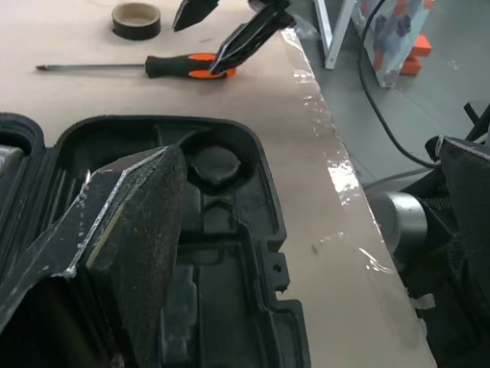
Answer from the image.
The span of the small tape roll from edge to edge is 4cm.
